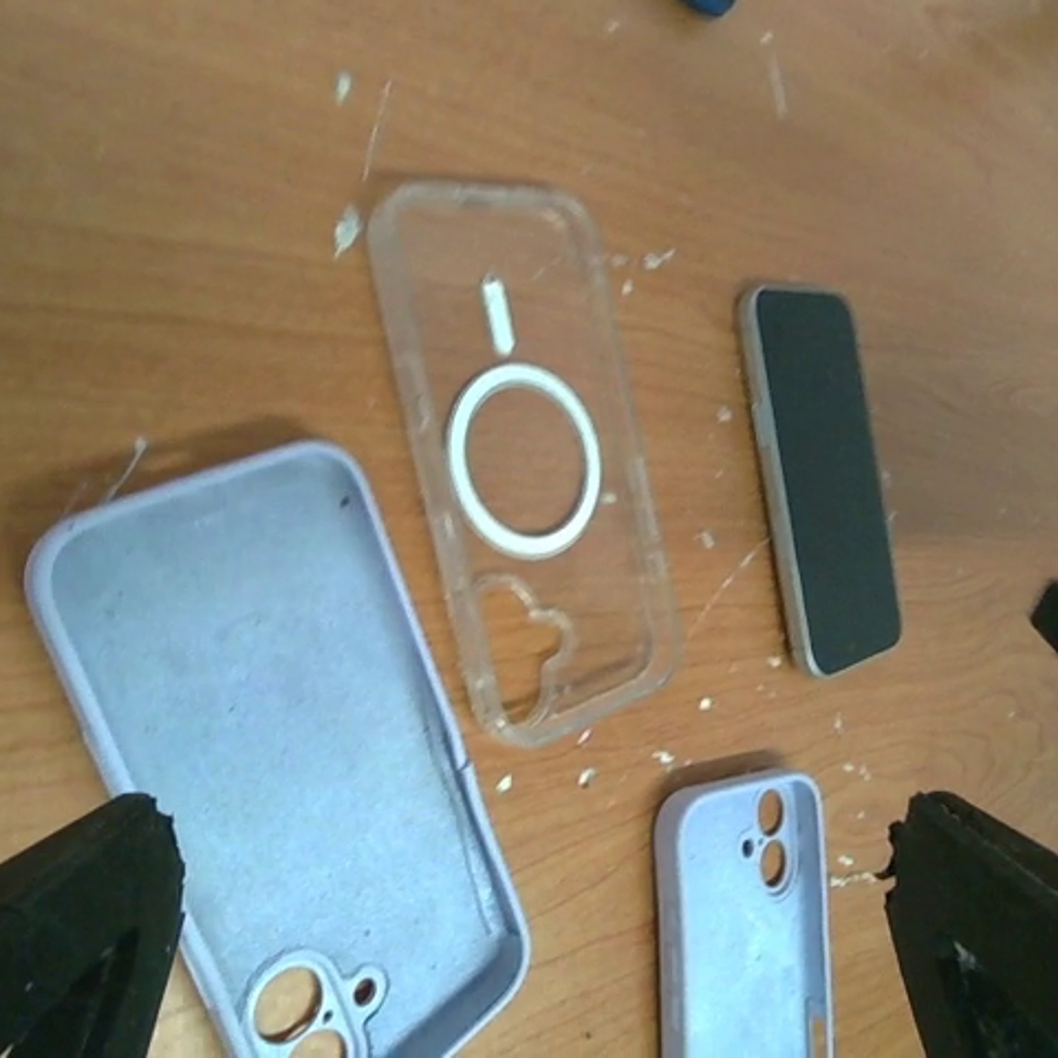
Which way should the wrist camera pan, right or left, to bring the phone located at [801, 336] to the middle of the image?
right
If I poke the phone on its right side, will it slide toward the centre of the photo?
yes
